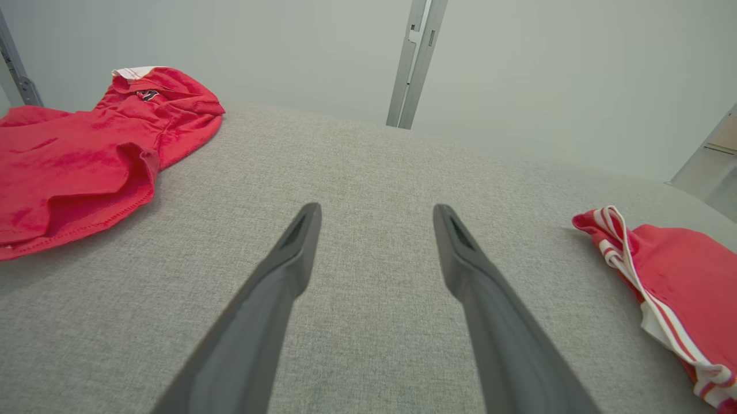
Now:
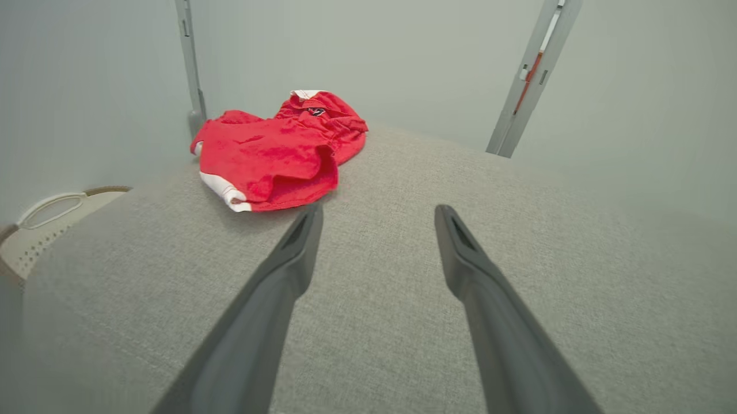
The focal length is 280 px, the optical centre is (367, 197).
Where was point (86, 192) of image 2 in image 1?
out of view
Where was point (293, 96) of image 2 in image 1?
[117, 78]
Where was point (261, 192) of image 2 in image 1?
[36, 224]
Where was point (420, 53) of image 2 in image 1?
[299, 16]
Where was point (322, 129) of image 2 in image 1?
[150, 117]
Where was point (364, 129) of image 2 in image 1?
[218, 111]
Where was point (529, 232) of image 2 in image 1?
[404, 214]
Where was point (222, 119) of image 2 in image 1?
[3, 121]
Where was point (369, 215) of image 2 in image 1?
[202, 228]
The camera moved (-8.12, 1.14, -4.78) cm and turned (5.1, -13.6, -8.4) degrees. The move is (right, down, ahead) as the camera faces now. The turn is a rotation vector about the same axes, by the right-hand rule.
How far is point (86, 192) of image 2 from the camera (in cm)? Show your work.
Same point in image 1: out of view, so can't triangulate
Depth: about 57.1 cm
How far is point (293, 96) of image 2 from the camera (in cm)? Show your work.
Same point in image 1: (117, 78)
Lens distortion: too large to triangulate
Depth: about 47.1 cm
